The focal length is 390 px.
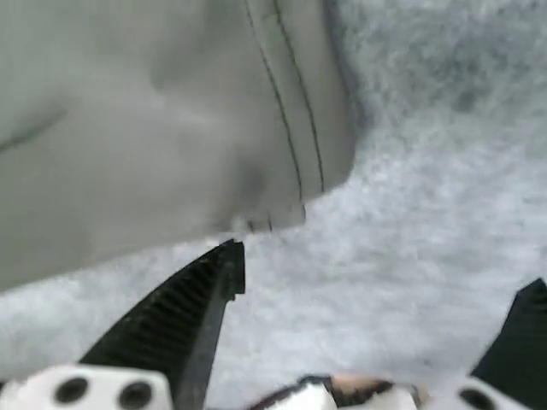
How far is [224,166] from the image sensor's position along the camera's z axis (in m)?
0.126

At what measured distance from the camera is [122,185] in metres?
0.131

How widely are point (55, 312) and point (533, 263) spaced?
0.714 ft

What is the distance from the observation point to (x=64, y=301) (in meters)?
0.178

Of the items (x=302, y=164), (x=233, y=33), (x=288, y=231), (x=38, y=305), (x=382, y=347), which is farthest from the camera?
(x=382, y=347)

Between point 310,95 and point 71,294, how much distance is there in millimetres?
139

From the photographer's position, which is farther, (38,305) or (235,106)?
(38,305)

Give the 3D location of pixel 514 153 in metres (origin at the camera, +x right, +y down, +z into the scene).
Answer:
(0.083, -0.016, 0.132)

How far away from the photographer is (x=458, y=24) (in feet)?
0.345

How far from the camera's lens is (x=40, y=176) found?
0.421 ft

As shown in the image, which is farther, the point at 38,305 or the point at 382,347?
the point at 382,347

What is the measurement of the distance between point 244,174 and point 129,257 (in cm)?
6.8

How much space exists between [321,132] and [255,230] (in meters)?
0.049

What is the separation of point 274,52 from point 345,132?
0.108 ft

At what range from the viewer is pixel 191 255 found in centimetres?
16.1

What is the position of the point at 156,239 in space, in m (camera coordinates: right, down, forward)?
(-0.042, 0.015, 0.144)

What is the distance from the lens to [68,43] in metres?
0.105

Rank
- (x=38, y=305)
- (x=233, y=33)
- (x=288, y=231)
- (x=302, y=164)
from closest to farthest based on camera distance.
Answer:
(x=233, y=33) → (x=302, y=164) → (x=288, y=231) → (x=38, y=305)

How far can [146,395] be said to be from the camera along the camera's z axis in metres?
0.073

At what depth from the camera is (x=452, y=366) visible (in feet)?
0.741

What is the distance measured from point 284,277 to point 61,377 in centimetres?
10.8

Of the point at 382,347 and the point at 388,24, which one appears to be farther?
the point at 382,347

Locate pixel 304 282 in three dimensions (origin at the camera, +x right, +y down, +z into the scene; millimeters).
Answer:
(16, 37, 174)
